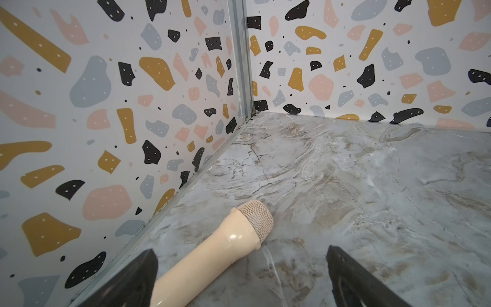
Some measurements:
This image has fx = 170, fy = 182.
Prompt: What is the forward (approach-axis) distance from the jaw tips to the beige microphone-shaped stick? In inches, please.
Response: 2.4

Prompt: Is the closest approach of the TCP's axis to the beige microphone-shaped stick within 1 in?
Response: nope

